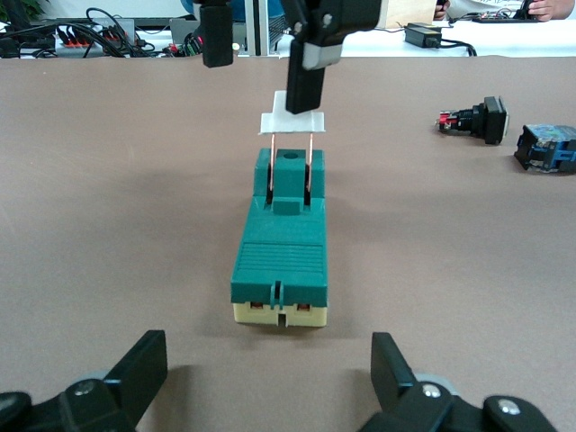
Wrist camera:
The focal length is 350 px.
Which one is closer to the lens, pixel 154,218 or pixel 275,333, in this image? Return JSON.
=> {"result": "pixel 275,333"}
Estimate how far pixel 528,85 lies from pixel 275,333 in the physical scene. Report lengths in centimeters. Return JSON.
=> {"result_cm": 55.8}
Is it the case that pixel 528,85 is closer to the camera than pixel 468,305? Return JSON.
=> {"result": false}
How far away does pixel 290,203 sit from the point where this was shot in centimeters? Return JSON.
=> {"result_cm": 19.0}
